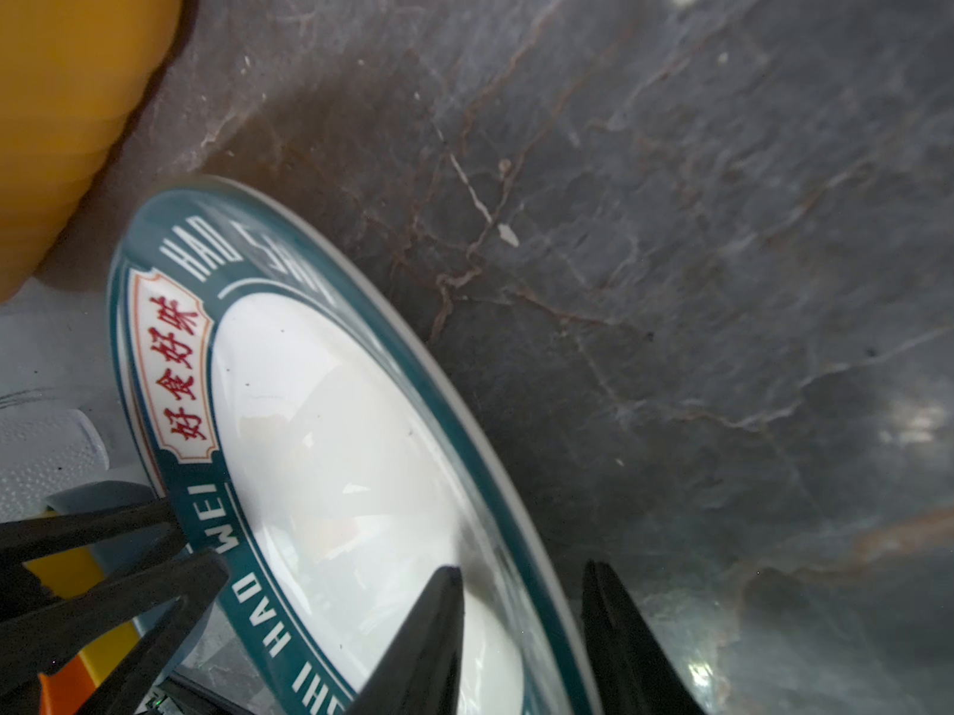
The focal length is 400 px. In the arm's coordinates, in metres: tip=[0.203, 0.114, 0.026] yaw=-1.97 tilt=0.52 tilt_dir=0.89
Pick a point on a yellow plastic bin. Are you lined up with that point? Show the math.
Yellow plastic bin: pixel (58, 61)
Spot straight below the gripper: (550, 528)
Gap right in the picture: about -0.119 m
Gap up in the picture: about 0.110 m
Picture right, in the arm's axes = (cos(yaw), sin(yaw)) = (cos(-1.97), sin(-1.97)) = (-0.389, -0.921)
Picture up, in the arm's axes = (-sin(yaw), cos(yaw)) = (0.921, -0.389)
Move = gap right * picture right + gap up * picture up = -0.119 * (-0.389, -0.921) + 0.110 * (0.921, -0.389) = (0.148, 0.067) m
New position = tip + move = (0.203, 0.114) + (0.148, 0.067) = (0.351, 0.181) m
Distance to move = sqrt(0.148^2 + 0.067^2) = 0.162 m
Lined up (within 0.02 m)? 0.162 >= 0.02, so no
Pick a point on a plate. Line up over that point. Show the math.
Plate: pixel (320, 460)
Spot straight below the gripper: (550, 528)
Gap right in the picture: about -0.078 m
Gap up in the picture: about 0.003 m
Picture right, in the arm's axes = (cos(yaw), sin(yaw)) = (cos(-1.97), sin(-1.97)) = (-0.389, -0.921)
Picture up, in the arm's axes = (-sin(yaw), cos(yaw)) = (0.921, -0.389)
Move = gap right * picture right + gap up * picture up = -0.078 * (-0.389, -0.921) + 0.003 * (0.921, -0.389) = (0.033, 0.071) m
New position = tip + move = (0.203, 0.114) + (0.033, 0.071) = (0.236, 0.185) m
Distance to move = sqrt(0.033^2 + 0.071^2) = 0.078 m
Lined up already (within 0.02 m)? 0.078 >= 0.02, so no
